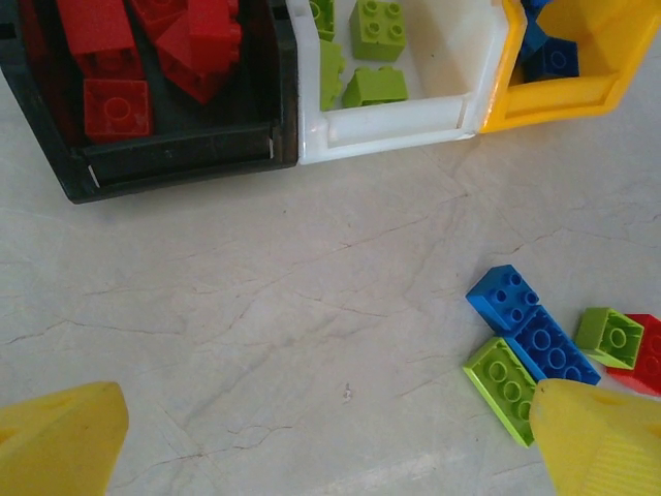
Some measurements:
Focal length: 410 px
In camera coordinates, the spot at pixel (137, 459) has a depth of 0.214 meters.
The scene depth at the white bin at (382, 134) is 0.239 meters.
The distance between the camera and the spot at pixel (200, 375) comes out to 0.228 meters.
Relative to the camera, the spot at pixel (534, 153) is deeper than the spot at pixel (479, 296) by 0.049 meters.
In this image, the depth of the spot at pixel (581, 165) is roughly 0.317 meters.
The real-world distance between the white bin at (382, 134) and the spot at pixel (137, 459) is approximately 0.225 meters.
